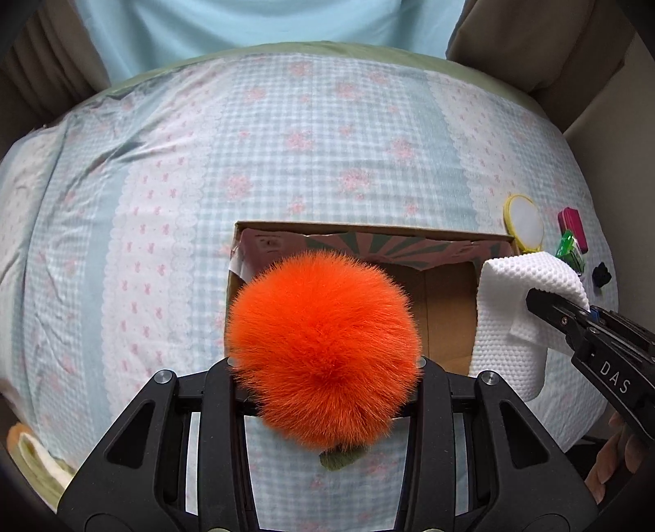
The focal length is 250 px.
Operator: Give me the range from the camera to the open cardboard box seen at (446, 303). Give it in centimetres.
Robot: 31.4 cm
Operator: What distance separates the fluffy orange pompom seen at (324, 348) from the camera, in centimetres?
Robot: 7.2 cm
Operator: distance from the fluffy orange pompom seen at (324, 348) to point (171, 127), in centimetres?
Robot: 50.5 cm
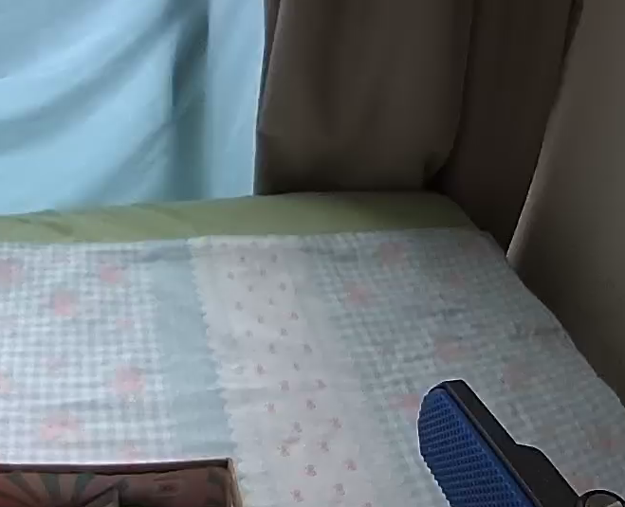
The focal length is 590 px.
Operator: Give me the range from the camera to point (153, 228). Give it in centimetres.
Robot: 94.8 cm
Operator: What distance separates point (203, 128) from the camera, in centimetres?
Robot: 119.2 cm
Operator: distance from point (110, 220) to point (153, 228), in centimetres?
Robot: 7.8 cm
